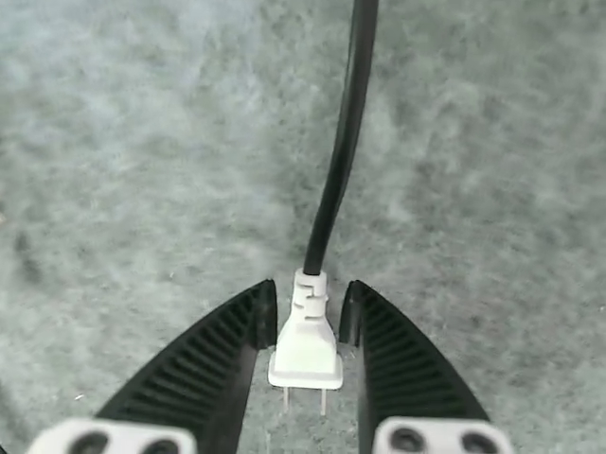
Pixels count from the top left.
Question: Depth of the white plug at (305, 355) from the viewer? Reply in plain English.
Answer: Around 12.5 centimetres.

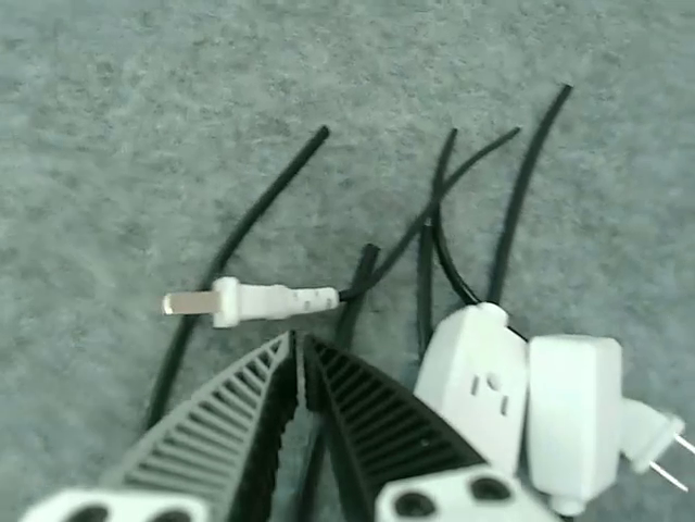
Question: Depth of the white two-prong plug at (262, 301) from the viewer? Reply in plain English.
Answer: Around 15.0 centimetres.

